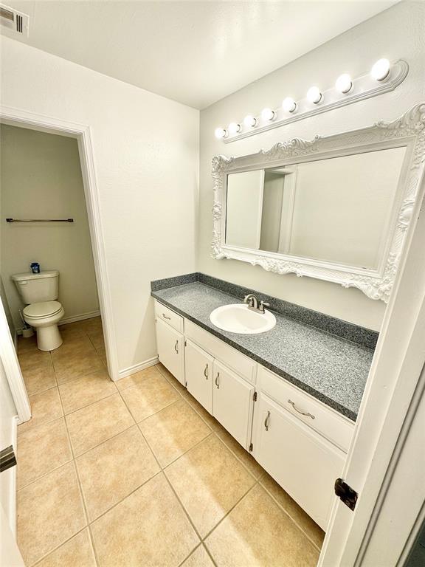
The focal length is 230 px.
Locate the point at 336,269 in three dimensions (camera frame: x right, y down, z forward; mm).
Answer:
(677, -75, 1243)

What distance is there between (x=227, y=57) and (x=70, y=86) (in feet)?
3.13

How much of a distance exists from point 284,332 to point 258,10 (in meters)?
1.54

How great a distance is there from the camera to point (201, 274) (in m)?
2.24

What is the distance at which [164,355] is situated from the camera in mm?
2057

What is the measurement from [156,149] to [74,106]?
0.56m

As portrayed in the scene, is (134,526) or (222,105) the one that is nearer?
(134,526)

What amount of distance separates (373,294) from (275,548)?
1276 mm

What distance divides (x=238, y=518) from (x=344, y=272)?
4.53 feet

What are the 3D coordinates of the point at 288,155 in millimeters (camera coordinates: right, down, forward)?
(458, -768, 1361)

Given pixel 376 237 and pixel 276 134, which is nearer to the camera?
pixel 376 237

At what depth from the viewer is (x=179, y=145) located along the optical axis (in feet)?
6.13

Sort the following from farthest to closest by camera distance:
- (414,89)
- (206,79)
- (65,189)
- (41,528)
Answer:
1. (65,189)
2. (206,79)
3. (41,528)
4. (414,89)

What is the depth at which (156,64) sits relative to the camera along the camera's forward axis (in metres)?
1.34

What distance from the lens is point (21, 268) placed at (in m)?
2.52

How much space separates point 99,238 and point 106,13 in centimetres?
115

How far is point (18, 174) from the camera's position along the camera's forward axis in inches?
92.2

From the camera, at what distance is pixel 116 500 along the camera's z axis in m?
1.21

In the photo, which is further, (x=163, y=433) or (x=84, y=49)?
(x=163, y=433)

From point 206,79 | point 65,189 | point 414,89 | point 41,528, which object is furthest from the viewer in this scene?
point 65,189

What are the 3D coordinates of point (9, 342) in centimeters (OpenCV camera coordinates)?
(-134, 39, 150)

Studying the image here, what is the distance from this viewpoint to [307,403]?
0.97m

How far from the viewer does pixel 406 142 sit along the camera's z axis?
0.97m
